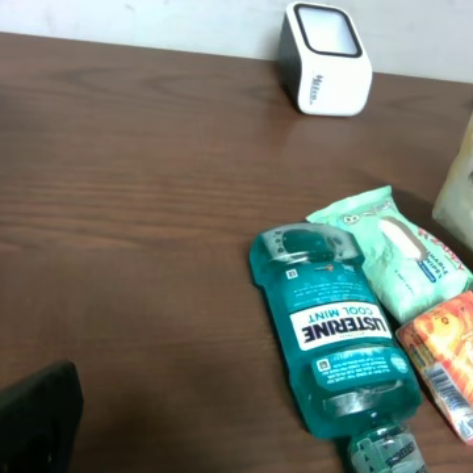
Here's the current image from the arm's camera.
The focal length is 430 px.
Determine the left-right offset of the snack packet at pixel x=457, y=348 from the fingertips.
0.099m to the right.
How far must the fingertips go to be at the blue mouthwash bottle at pixel x=352, y=379?
0.127m.
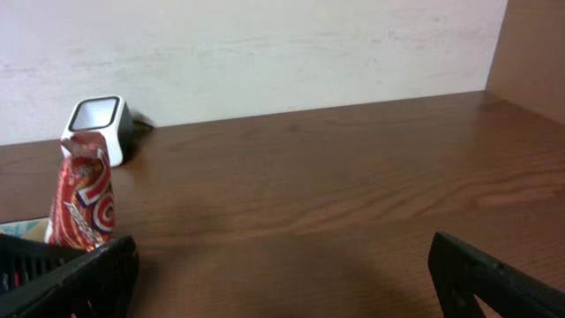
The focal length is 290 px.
Determine the left-right offset of the snack packet at pixel x=81, y=217 from the fingertips.
0.145m to the left.
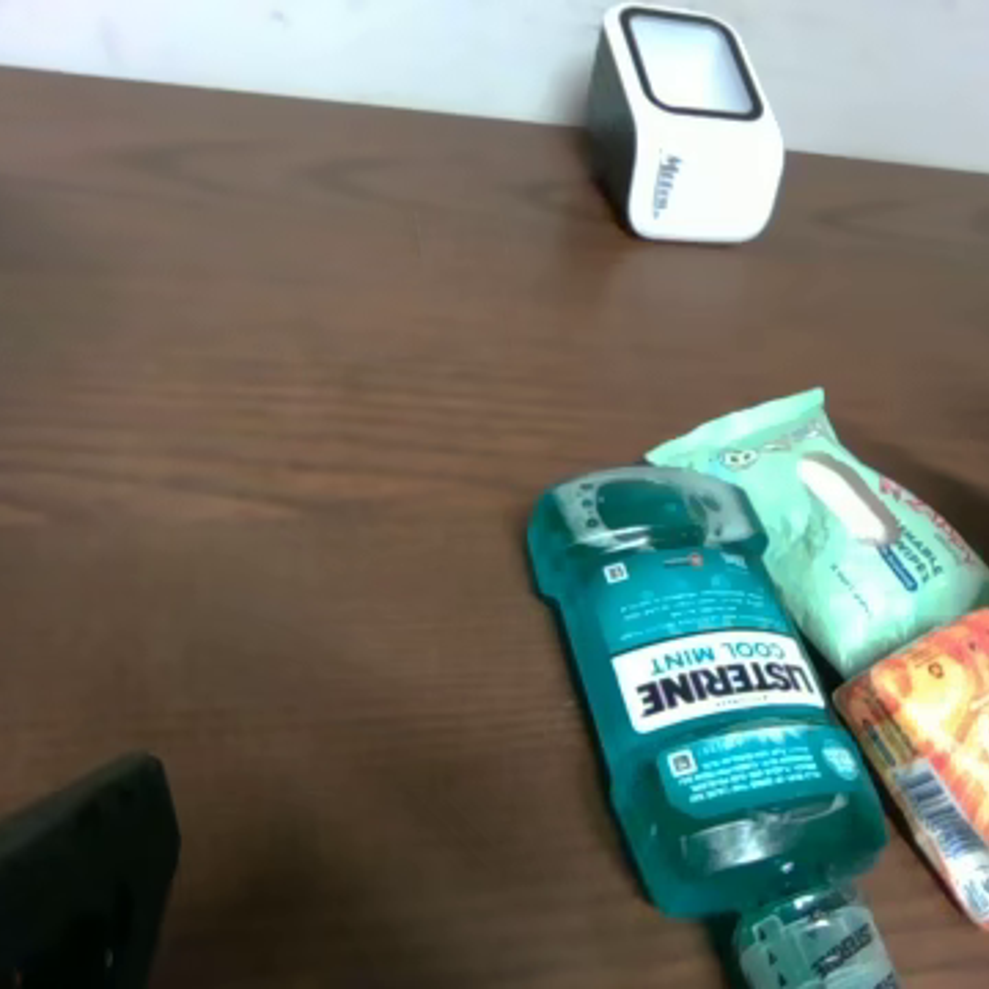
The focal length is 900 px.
Determine the left-right offset of the barcode at pixel x=932, y=809 from the fingertips.
0.092m to the right.
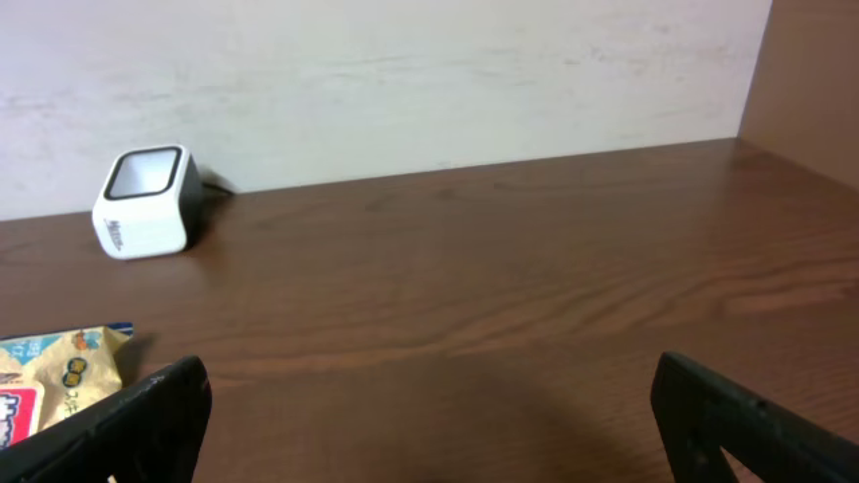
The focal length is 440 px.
Determine the left-right offset of the snack packet at pixel x=58, y=366 from the fingertips.
0.237m to the left.
